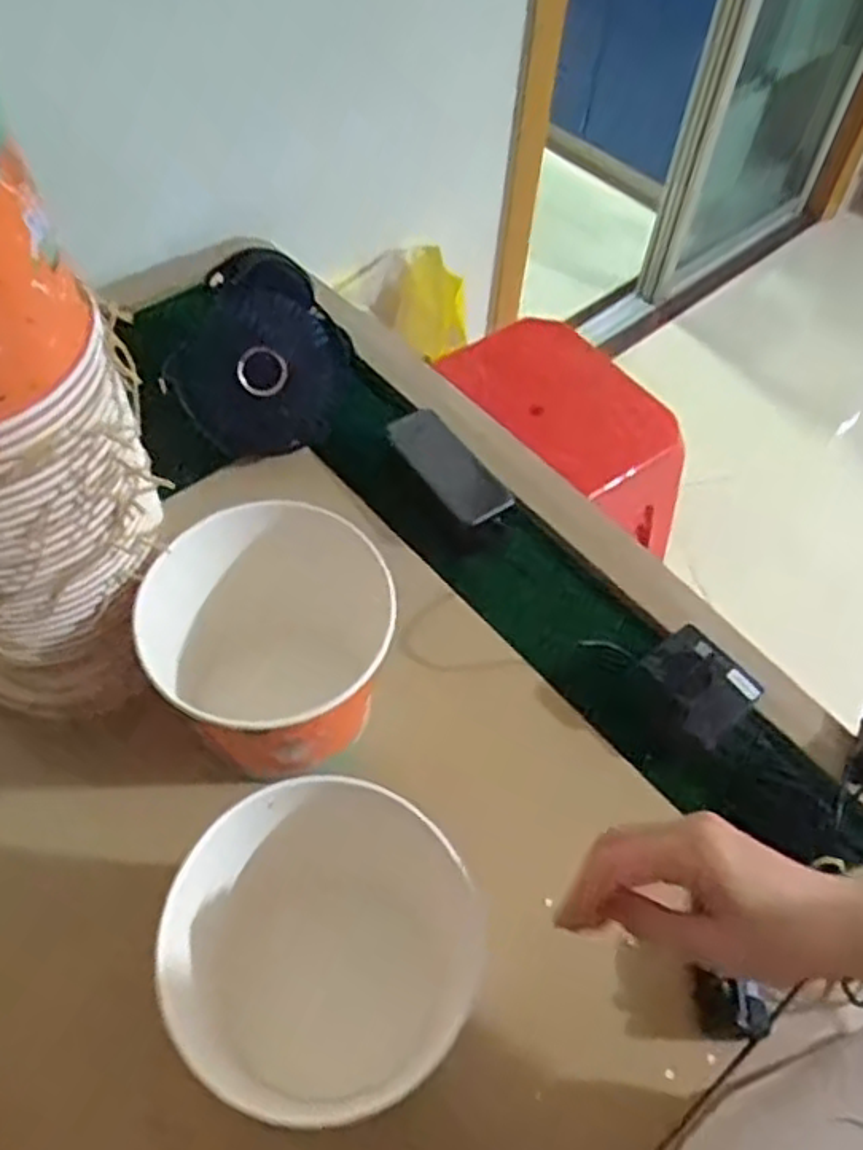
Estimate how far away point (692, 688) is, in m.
0.657
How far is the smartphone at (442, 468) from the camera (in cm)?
77.3
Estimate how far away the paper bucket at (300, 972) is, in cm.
51.6
